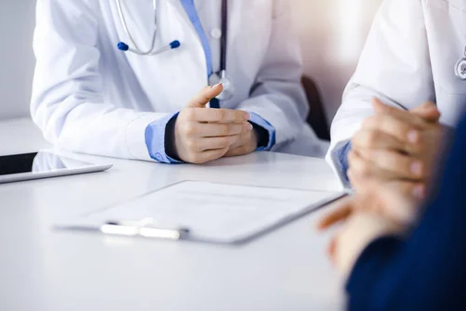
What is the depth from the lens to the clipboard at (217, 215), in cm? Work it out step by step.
Edge pixels: (54, 226), (346, 194)
Real size across the view ~ 35.4 cm
Size in the image = sqrt((346 - 54)**2 + (226 - 194)**2) = 294 px
Focal length ~ 750 px
Distance from the camera = focal length * real size / size in the image = 750 * 35.4 / 294 = 90.3 cm
